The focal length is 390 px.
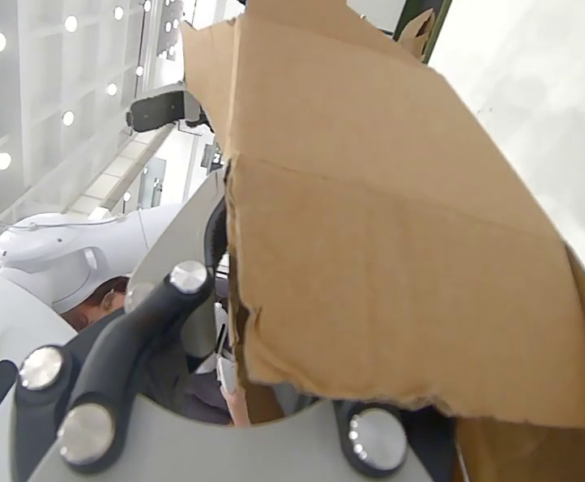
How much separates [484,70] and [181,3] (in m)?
7.334

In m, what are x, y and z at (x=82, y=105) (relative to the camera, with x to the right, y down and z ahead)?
(-3.317, -2.078, 5.472)

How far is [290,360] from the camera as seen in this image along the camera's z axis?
0.219 feet

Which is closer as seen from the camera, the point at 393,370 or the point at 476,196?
the point at 393,370

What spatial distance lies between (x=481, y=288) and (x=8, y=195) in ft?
19.178

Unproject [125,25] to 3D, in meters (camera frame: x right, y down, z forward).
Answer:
(-2.870, -3.643, 5.791)

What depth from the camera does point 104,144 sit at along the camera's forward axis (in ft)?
19.970

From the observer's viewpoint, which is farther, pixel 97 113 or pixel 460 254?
pixel 97 113

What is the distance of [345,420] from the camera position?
0.066 m

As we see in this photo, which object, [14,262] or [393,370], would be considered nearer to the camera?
[393,370]

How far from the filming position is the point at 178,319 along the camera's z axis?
0.082 meters

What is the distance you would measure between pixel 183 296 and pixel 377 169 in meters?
0.050

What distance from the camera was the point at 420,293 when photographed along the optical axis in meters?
0.076

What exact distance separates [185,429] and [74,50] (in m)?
6.394

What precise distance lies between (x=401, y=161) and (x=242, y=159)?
0.037 meters

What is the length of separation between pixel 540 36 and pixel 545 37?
10 mm

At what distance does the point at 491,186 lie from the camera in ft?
0.305

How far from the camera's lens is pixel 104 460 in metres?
0.058

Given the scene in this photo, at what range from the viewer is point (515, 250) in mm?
86

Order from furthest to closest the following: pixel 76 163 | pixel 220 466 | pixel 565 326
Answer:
pixel 76 163
pixel 565 326
pixel 220 466

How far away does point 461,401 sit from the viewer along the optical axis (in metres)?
0.071

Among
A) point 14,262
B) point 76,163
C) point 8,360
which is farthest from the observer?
point 76,163

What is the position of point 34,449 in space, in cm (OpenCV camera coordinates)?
(-4.1, 3.3, 6.1)
